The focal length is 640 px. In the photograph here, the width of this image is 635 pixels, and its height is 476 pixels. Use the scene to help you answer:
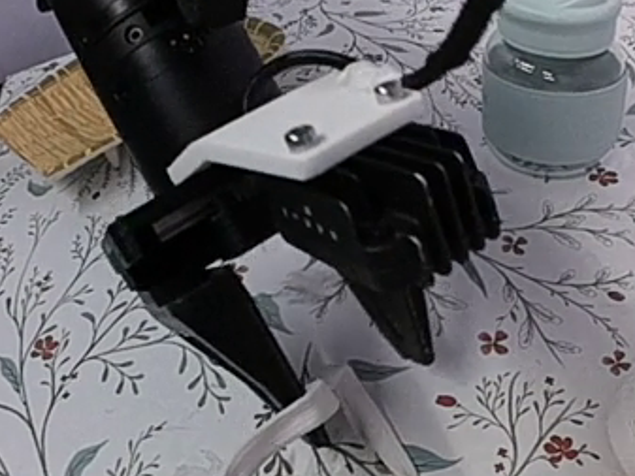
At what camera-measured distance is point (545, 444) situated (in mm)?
225

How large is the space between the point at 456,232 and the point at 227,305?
8.8 centimetres

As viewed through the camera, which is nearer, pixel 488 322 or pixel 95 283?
pixel 488 322

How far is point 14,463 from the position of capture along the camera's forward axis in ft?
0.823

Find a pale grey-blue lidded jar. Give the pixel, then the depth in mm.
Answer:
(553, 83), 303 mm

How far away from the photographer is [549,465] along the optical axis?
21.8 centimetres

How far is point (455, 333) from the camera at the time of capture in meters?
0.272

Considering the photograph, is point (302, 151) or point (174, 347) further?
point (174, 347)

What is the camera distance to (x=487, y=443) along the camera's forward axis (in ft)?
0.756

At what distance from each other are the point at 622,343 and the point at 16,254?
1.093 ft

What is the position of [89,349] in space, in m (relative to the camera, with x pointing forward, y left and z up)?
(0.296, 0.111, -0.053)

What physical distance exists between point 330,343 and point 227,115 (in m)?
0.124

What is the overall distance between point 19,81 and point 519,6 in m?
0.485

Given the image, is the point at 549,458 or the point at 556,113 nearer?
the point at 549,458

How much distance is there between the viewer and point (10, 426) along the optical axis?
26.6cm

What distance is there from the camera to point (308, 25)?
54.0cm

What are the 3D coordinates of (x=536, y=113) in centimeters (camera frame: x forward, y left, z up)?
(31.1, -11.1, 6.4)

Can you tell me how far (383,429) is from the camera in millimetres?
242
